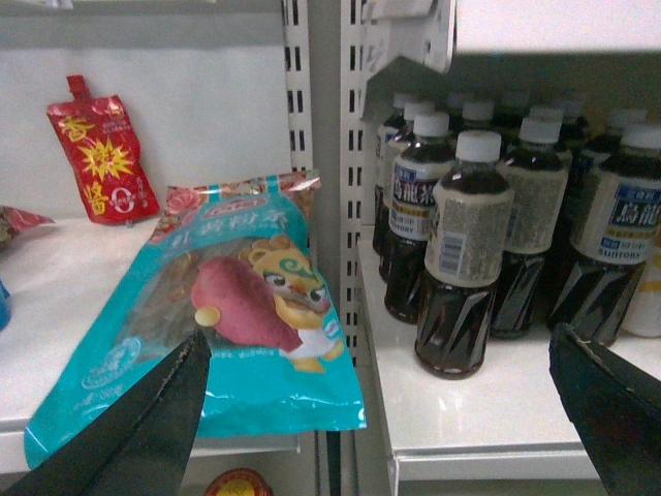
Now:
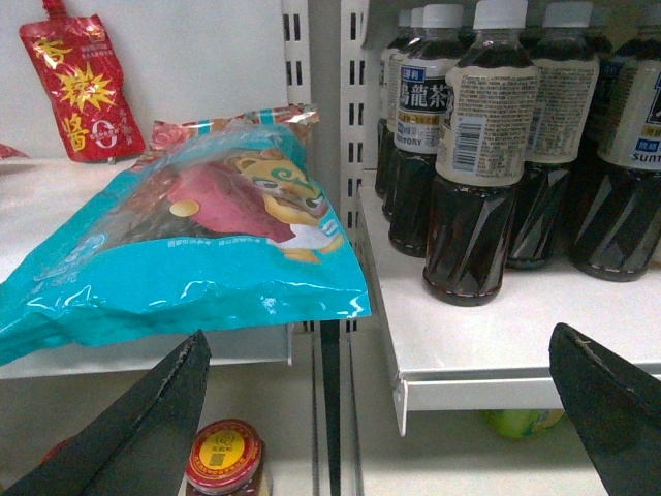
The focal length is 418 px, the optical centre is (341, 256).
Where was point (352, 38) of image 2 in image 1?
[351, 111]
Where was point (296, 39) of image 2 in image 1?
[299, 111]
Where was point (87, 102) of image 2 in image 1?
[107, 172]
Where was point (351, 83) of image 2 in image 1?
[350, 149]
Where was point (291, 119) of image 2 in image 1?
[295, 187]
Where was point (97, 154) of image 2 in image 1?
[116, 218]
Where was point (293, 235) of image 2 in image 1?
[301, 342]
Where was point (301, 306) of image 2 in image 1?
[308, 418]
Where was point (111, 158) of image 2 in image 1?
[128, 221]
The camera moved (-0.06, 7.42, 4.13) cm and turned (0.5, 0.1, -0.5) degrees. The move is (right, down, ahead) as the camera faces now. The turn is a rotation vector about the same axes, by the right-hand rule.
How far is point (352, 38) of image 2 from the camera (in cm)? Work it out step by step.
In image 1: (351, 111)
Lens distortion: small
Corrected for the turn = (351, 111) rotated by (-0.5, -0.1, 0.5) degrees = (351, 115)
Disparity in y = 115 - 38 = 77 px
Pixels from centre = 115 - 256 = -141 px
Depth = (focal length × move down - pixels from centre × move ahead) / disparity = (418 × 7.42 - (-141) × 4.13) / 77 = (3101.56 - (-582.33)) / 77 = 3683.89 / 77 = 47.8 cm
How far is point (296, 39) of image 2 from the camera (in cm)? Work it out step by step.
In image 1: (299, 111)
Lens distortion: small
Corrected for the turn = (299, 111) rotated by (-0.5, -0.1, 0.5) degrees = (300, 115)
Disparity in y = 115 - 39 = 76 px
Pixels from centre = 115 - 256 = -141 px
Depth = (focal length × move down - pixels from centre × move ahead) / disparity = (418 × 7.42 - (-141) × 4.13) / 76 = (3101.56 - (-582.33)) / 76 = 3683.89 / 76 = 48.5 cm
